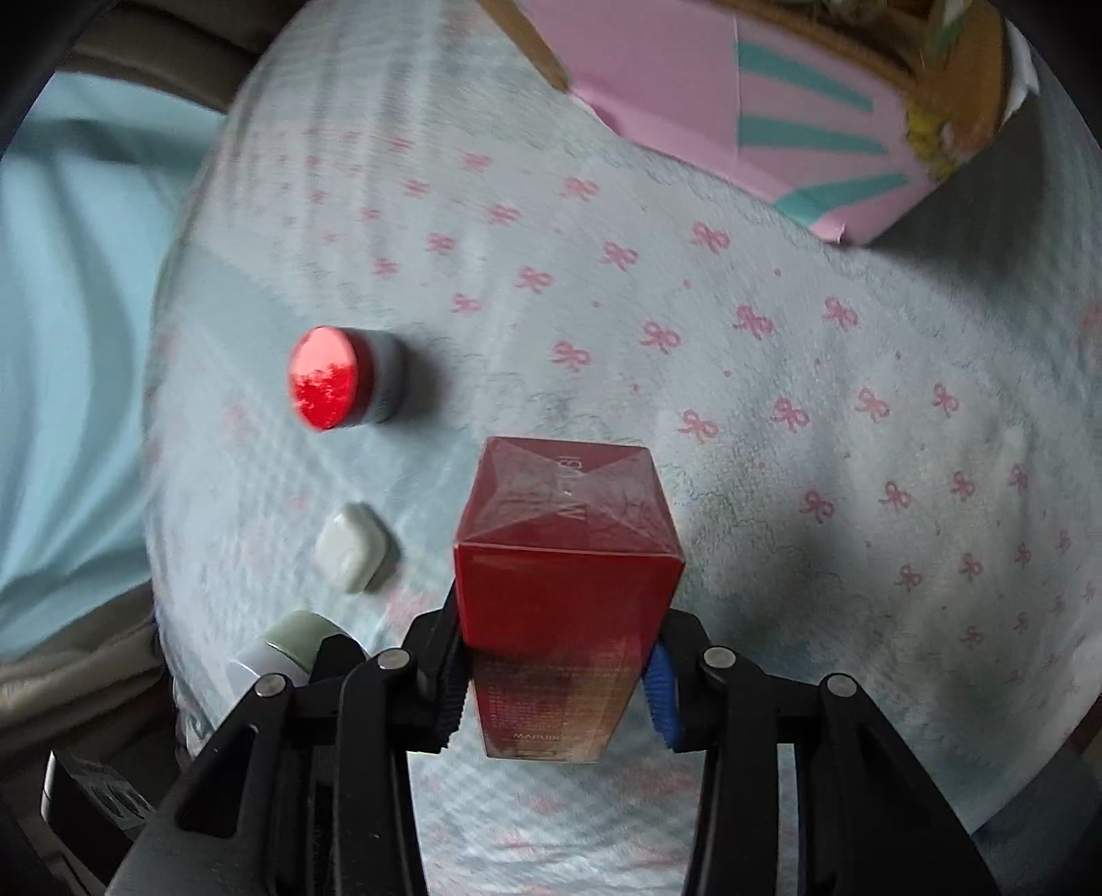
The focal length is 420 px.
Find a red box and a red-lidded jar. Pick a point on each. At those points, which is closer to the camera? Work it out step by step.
Red box: at (568, 548), depth ≈ 7.4 cm
Red-lidded jar: at (346, 378), depth ≈ 18.8 cm
Compare the depths: 7.4 < 18.8
Closer: red box
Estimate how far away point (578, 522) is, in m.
0.080
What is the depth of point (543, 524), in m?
0.079
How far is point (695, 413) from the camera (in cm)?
17.0
